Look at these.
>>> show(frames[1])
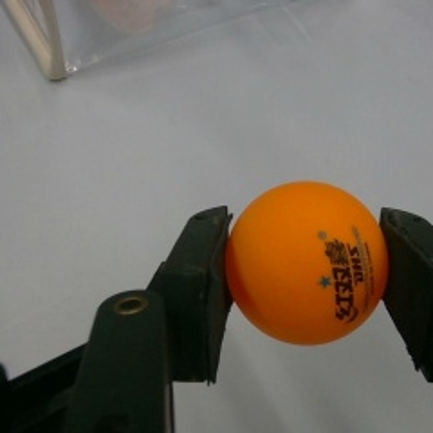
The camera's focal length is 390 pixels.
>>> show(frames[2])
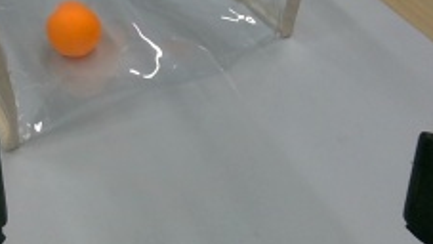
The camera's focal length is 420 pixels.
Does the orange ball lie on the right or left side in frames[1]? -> right
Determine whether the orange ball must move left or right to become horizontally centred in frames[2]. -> right
